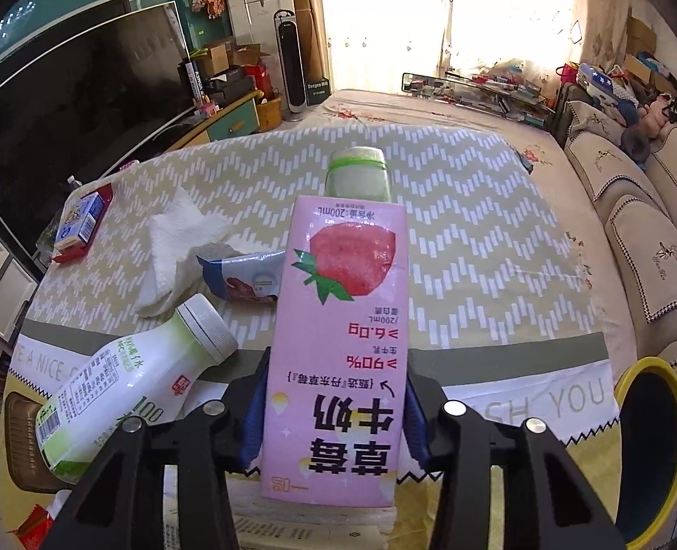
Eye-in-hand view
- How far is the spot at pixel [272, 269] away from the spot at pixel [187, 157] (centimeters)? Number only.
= 21.7
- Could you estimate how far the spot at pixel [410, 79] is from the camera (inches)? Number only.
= 74.0
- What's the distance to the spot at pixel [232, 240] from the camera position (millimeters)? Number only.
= 209
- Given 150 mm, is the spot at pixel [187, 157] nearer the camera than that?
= No
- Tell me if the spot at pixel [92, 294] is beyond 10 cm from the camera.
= Yes
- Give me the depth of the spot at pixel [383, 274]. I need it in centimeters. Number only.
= 10.3
